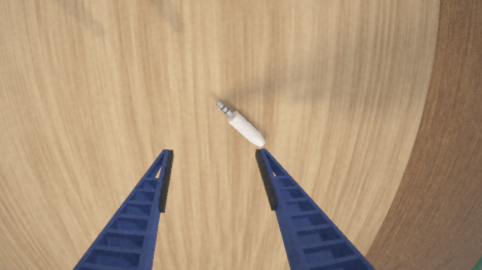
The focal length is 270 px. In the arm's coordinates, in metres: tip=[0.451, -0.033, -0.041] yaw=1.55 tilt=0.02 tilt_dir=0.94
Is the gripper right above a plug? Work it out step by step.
Plug: at (242, 126)
Going straight down, the gripper lands at: (210, 110)
Error right in the picture ≈ 0.020 m
Error up in the picture ≈ -0.008 m
Picture right, in the arm's axes = (cos(yaw), sin(yaw)) = (cos(1.55), sin(1.55)) = (0.021, 1.000)
Picture up, in the arm's axes = (-sin(yaw), cos(yaw)) = (-1.000, 0.021)
Move = error right × picture right + error up × picture up = 0.020 × (0.021, 1.000) + (-0.008) × (-1.000, 0.021) = (0.008, 0.020) m
New position = tip + move = (0.451, -0.033) + (0.008, 0.020) = (0.459, -0.013) m
Distance to move = √(0.008² + 0.020²) = 0.022 m
Lined up (within 0.02 m)? 0.022 ≥ 0.02, so no
